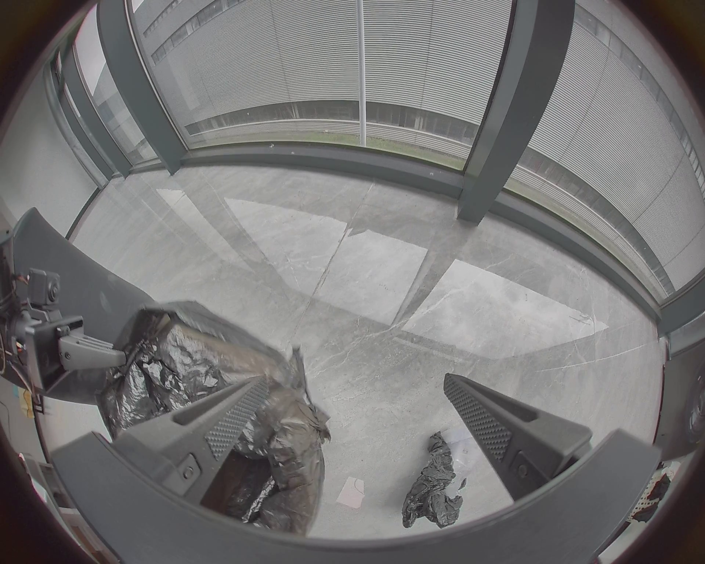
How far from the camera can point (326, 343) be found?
0.329m

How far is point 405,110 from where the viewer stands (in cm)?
38.3

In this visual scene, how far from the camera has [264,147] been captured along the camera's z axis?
58.4 centimetres

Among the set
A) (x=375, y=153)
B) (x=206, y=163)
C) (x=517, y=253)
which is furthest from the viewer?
(x=206, y=163)

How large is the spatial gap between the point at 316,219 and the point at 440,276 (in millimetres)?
321

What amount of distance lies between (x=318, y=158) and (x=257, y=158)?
0.881ft

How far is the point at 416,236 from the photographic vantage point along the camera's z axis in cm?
41.5

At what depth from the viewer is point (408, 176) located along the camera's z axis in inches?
18.93

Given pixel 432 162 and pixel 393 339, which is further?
pixel 432 162

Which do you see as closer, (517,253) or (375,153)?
(517,253)

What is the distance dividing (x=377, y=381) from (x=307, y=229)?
0.367 meters

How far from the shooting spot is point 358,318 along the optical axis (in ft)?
1.126

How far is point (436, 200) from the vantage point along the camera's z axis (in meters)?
0.471

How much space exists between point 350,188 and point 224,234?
378 millimetres

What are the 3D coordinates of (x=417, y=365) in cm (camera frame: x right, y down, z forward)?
(12.2, 15.2, 32.9)

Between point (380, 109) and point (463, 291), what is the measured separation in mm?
517

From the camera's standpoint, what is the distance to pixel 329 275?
38.5 cm

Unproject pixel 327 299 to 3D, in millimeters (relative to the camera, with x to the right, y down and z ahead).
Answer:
(-48, 30, 364)

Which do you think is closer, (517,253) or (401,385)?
(401,385)

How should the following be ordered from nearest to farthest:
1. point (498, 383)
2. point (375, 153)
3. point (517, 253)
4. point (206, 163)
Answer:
point (498, 383) < point (517, 253) < point (375, 153) < point (206, 163)

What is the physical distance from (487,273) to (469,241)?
3.41 inches

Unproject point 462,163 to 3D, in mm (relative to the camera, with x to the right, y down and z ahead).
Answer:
(318, -344, 443)

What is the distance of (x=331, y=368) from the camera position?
329mm
